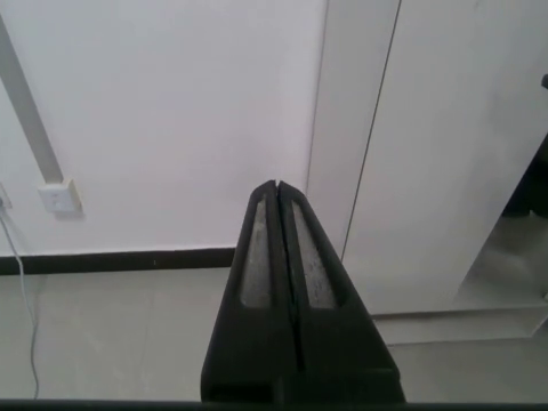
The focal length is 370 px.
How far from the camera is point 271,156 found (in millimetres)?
659

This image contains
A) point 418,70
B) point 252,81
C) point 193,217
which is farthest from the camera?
point 193,217

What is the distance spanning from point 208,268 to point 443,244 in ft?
1.545

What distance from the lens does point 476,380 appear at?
0.690 meters

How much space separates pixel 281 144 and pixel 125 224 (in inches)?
13.54

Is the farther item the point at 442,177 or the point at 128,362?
the point at 128,362

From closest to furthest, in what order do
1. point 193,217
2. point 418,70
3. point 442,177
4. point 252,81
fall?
point 418,70
point 442,177
point 252,81
point 193,217

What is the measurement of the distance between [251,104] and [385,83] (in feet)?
0.910

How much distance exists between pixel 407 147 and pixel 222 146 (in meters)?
0.323

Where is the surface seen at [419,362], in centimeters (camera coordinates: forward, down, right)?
(70.3, 29.4, 27.0)

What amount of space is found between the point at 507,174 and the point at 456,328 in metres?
0.412

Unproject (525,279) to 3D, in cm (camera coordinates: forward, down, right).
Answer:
(69.9, 13.4, 45.6)

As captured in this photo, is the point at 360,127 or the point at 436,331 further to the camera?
the point at 436,331

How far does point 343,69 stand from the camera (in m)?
0.457

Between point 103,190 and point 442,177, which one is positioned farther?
point 103,190

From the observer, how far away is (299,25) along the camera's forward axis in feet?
1.763

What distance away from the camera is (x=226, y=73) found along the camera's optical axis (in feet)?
1.847

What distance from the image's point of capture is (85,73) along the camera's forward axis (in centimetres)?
53.1

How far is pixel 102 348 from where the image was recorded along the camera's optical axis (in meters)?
0.663

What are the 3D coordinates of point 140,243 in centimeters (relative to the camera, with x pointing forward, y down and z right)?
(74.4, 7.9, -27.7)

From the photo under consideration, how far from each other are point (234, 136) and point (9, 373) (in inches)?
23.10

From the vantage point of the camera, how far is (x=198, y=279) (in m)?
0.778

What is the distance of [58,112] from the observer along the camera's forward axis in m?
0.558
